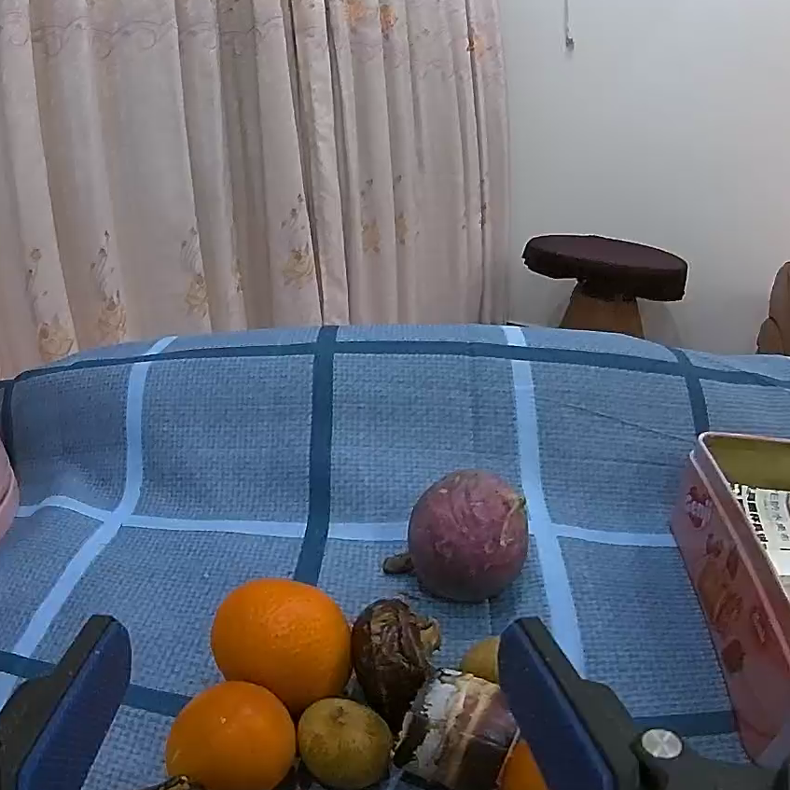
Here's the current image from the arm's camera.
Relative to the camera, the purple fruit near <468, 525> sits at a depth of 19.6 centimetres.
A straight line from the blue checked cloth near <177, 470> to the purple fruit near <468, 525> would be 16.5 centimetres long.
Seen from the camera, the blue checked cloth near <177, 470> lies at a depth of 30.1 centimetres.
